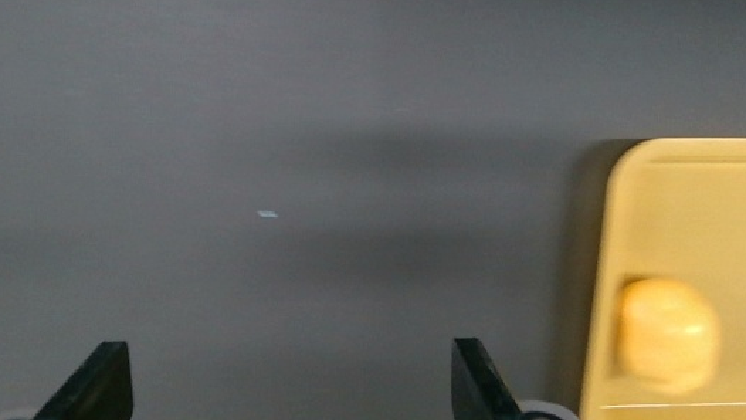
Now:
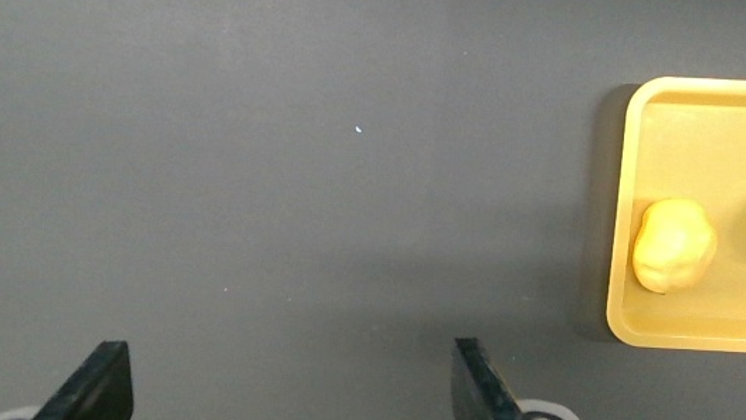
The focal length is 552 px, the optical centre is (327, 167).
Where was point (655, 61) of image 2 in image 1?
[649, 111]
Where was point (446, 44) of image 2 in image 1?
[380, 95]
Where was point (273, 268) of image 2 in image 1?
[175, 378]
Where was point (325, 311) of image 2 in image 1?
out of view
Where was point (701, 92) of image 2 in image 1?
[705, 151]
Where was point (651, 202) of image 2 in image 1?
[638, 278]
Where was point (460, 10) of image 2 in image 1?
[397, 49]
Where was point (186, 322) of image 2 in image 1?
out of view
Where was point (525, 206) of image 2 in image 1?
[484, 290]
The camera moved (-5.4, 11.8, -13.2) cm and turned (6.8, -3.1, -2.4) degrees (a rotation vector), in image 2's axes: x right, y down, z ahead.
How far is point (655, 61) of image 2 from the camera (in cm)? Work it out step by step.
Match in image 1: (649, 111)
Lens distortion: small
Without the rotation = (649, 111) rotated by (-6.8, 3.1, 2.4) degrees = (690, 190)
Parallax in y = 190 - 61 = 129 px
Pixels from centre = 190 - 167 = 23 px
Depth = (focal length * move down - pixels from centre * move ahead) / parallax = (552 * 11.8 - 23 * (-13.2)) / 129 = (6513.6 - (-303.6)) / 129 = 6817.2 / 129 = 52.8 cm
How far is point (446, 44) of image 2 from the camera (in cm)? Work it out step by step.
Match in image 1: (380, 95)
Lens distortion: small
Without the rotation = (380, 95) rotated by (-6.8, 3.1, 2.4) degrees = (411, 164)
Parallax in y = 164 - 44 = 120 px
Pixels from centre = 164 - 167 = -3 px
Depth = (focal length * move down - pixels from centre * move ahead) / parallax = (552 * 11.8 - (-3) * (-13.2)) / 120 = (6513.6 - 39.6) / 120 = 6474 / 120 = 54.0 cm
